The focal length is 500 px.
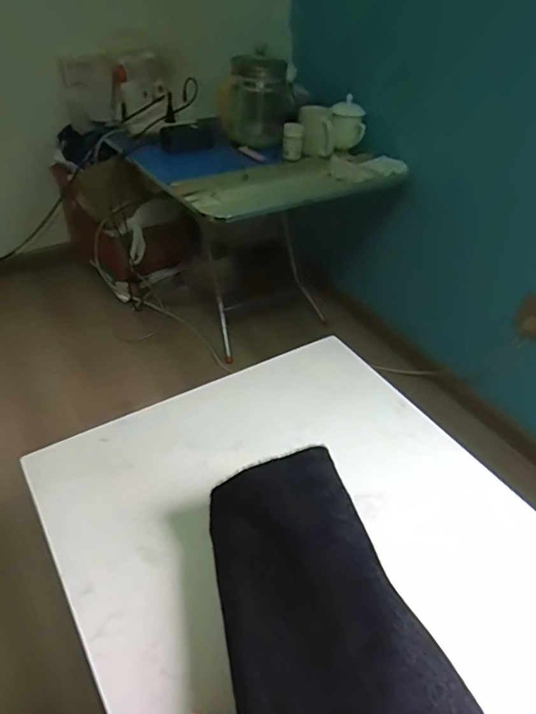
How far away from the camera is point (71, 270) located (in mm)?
1562

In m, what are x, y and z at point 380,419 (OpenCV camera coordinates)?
(0.157, 0.087, 0.697)

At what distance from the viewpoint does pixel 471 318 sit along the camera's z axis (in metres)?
1.51

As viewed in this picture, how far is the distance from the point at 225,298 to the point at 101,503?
1.00 m

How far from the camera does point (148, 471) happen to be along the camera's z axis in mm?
591

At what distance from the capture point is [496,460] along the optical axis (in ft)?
4.89

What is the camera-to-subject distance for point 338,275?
1508 mm

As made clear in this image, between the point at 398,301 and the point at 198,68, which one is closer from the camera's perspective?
the point at 198,68

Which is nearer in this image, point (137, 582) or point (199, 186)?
point (137, 582)

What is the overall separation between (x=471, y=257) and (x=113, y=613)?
1334mm

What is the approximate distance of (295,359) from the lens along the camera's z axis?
75.3cm

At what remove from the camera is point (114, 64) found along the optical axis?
1407 millimetres

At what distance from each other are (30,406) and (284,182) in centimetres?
85.3

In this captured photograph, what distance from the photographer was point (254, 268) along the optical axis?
1499mm

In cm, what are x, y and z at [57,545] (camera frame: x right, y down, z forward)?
(-22.2, 19.9, 52.9)

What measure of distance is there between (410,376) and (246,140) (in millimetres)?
824

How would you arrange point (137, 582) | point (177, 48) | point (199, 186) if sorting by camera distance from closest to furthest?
point (137, 582)
point (199, 186)
point (177, 48)

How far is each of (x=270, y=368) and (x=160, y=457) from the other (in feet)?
0.70

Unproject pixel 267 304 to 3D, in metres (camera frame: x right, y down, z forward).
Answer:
(-0.001, -0.159, 1.512)

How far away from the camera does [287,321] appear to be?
154.9 cm

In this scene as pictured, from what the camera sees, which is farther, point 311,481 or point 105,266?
point 105,266

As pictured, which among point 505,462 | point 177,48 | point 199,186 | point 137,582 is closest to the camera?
point 137,582

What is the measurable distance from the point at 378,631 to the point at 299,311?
1188 mm
